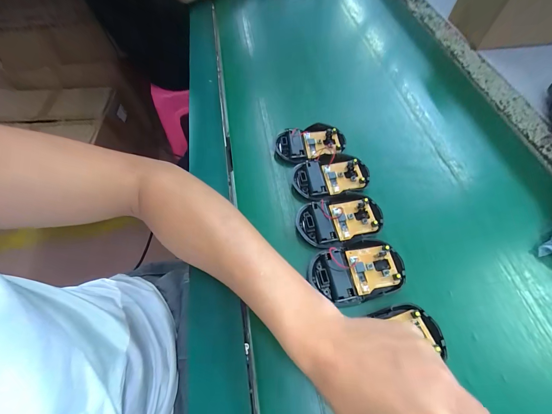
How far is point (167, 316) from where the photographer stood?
38.5 cm

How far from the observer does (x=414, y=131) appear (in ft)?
1.19

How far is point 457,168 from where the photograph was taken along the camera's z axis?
12.98 inches

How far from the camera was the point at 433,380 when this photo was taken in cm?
15.0

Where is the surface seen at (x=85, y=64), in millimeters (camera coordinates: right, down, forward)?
(-746, -557, 982)

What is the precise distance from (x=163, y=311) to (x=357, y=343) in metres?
0.32

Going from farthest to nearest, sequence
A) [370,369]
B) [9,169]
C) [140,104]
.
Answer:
[140,104]
[9,169]
[370,369]

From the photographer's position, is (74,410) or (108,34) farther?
(108,34)

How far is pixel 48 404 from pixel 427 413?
26.3cm

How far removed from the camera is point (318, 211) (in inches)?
11.32

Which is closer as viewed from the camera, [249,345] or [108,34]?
[249,345]

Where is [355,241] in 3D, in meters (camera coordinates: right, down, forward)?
(0.086, 0.037, 0.270)

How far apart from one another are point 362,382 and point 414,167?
27.0 cm

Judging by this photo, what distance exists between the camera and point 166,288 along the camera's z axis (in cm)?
41.4

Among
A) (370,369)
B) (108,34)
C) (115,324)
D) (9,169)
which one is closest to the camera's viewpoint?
(370,369)

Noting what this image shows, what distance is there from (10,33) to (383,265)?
145.7cm

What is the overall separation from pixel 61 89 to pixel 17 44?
0.576 feet

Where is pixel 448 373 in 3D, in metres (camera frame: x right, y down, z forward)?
(0.109, 0.105, 0.158)

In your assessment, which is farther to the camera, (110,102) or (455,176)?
(110,102)

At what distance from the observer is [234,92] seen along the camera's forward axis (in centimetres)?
104.2

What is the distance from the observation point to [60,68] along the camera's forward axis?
1.00 meters

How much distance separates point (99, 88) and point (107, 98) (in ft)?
0.14

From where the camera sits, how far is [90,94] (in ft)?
3.48
